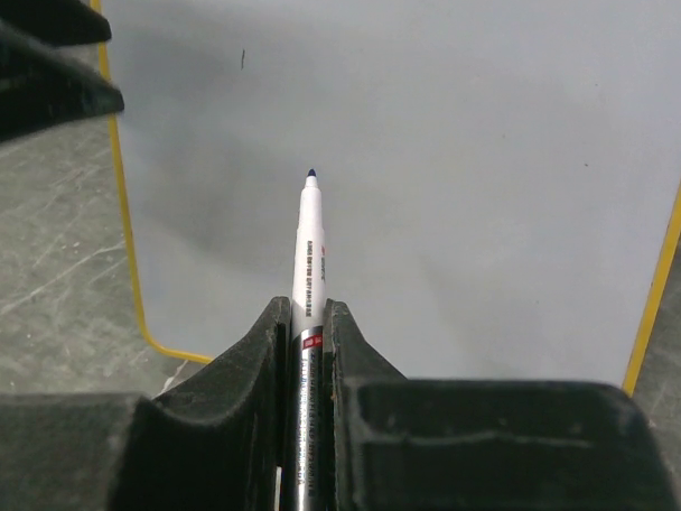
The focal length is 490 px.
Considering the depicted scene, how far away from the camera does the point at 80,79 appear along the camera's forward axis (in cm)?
20.8

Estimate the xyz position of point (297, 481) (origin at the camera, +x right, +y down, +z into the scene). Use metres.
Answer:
(-0.009, 0.048, 0.102)

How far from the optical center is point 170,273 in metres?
0.352

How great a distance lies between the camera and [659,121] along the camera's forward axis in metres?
0.240

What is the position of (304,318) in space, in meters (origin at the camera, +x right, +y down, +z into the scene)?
(-0.010, 0.018, 0.138)

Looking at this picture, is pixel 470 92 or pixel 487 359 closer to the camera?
pixel 470 92

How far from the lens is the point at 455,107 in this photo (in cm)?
26.1

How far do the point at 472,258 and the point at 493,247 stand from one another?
14mm

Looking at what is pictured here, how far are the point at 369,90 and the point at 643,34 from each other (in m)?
0.135

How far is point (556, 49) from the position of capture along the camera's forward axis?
0.790 ft

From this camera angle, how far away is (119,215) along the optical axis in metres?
0.507

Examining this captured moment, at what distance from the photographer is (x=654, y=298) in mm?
269

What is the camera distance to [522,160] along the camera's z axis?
10.34 inches

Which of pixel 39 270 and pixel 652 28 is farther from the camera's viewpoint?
pixel 39 270

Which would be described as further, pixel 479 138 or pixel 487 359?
pixel 487 359

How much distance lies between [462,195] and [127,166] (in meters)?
0.225

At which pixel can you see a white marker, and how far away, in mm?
(309, 243), 159 mm

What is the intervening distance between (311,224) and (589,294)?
0.191 meters
